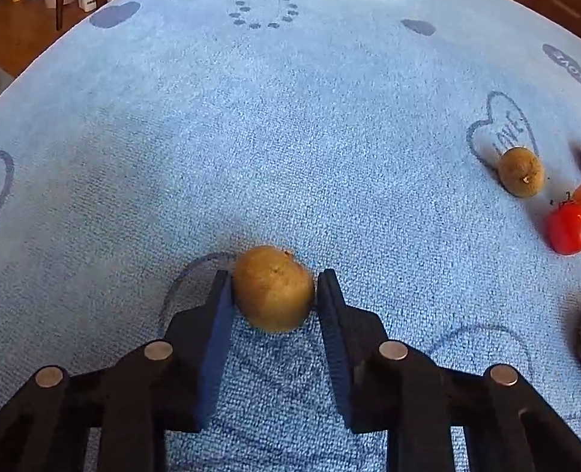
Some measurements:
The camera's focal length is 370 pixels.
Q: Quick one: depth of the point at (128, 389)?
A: ~3 in.
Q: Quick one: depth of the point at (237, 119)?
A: ~7 in.
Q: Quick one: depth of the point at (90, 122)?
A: ~6 in.
